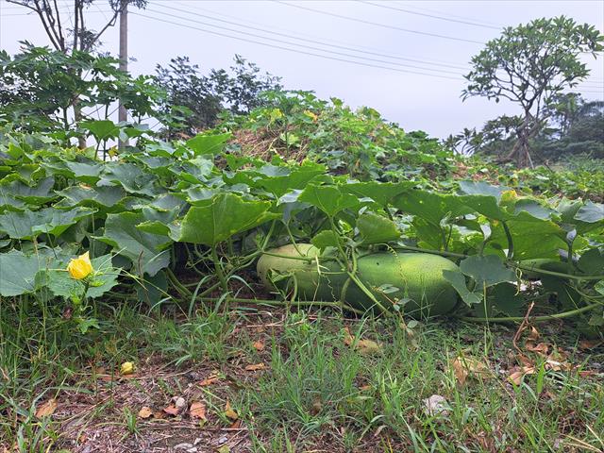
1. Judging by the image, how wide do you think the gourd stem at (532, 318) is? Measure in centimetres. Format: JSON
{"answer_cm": 1}
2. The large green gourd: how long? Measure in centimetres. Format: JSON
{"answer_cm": 49}
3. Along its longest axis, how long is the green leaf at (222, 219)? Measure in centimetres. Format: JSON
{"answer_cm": 23}
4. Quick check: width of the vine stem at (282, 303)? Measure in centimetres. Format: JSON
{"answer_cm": 1}
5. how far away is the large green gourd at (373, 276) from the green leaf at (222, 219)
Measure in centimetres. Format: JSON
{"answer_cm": 42}
